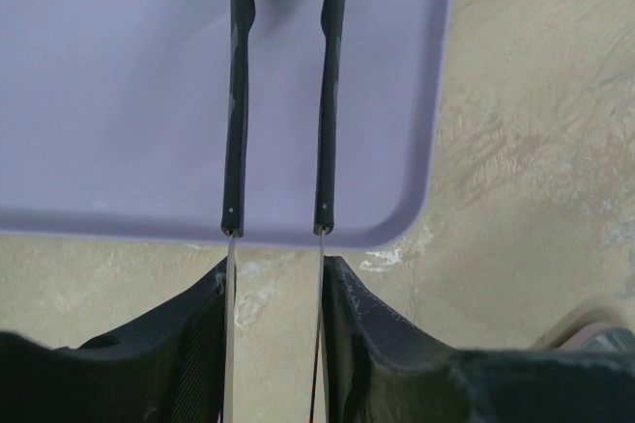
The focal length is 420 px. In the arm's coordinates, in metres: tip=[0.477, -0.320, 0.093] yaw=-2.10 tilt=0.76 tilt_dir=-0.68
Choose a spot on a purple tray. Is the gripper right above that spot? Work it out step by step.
Purple tray: pixel (62, 65)
Spot straight below the gripper: (274, 233)
Gap right in the picture ~ -0.099 m
Gap up in the picture ~ 0.080 m
Picture right, in the arm's axes = (cos(yaw), sin(yaw)) = (cos(-2.10), sin(-2.10)) = (-0.505, -0.863)
Picture up, in the arm's axes = (-sin(yaw), cos(yaw)) = (0.863, -0.505)
Move = gap right * picture right + gap up * picture up = -0.099 * (-0.505, -0.863) + 0.080 * (0.863, -0.505) = (0.119, 0.045) m
New position = tip + move = (0.477, -0.320) + (0.119, 0.045) = (0.596, -0.275) m
Distance to move = sqrt(0.119**2 + 0.045**2) = 0.127 m
Lined up (within 0.02 m)? 0.127 >= 0.02, so no
